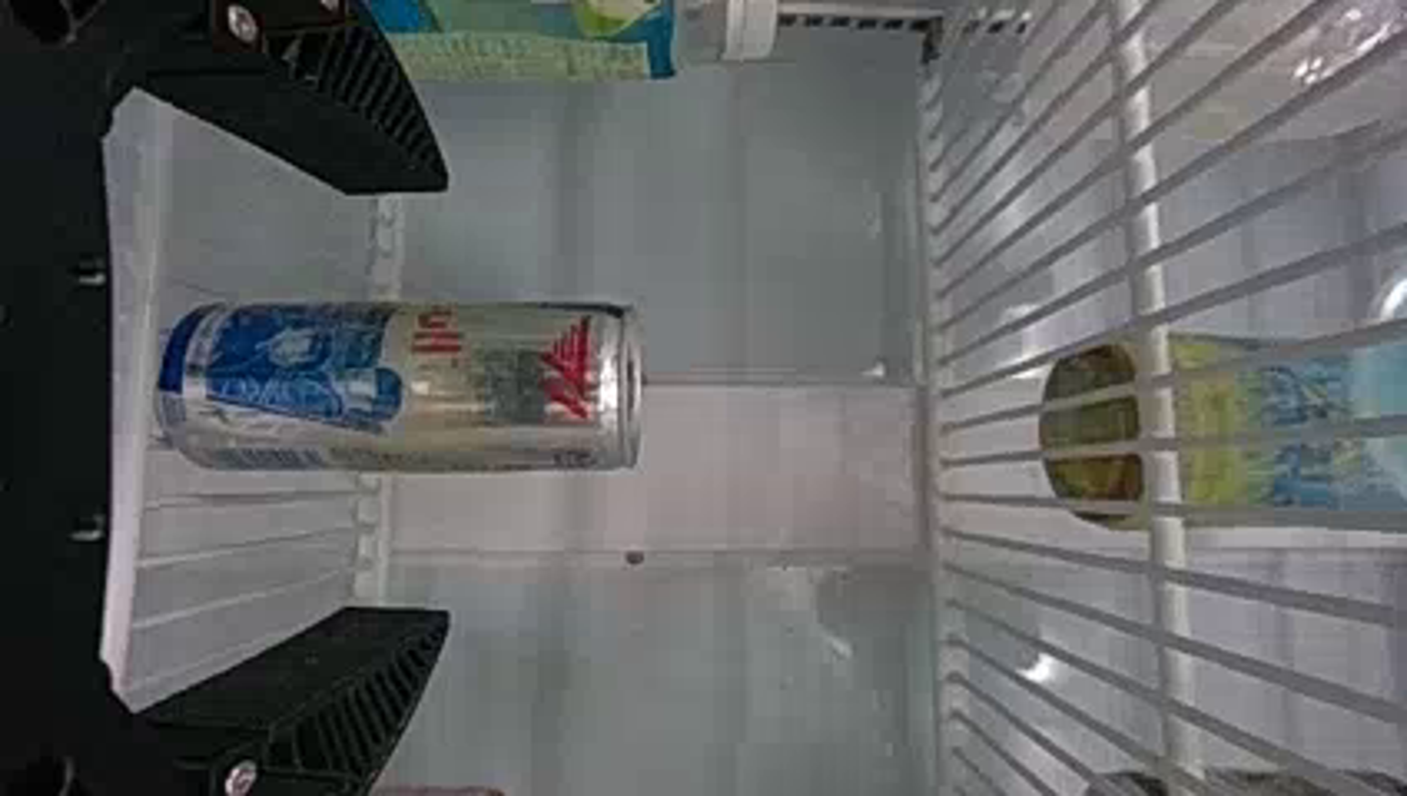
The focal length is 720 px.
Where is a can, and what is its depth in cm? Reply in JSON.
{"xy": [406, 389], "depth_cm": 20.0}
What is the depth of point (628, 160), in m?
0.389
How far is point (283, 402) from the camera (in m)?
0.199
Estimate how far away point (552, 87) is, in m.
0.391
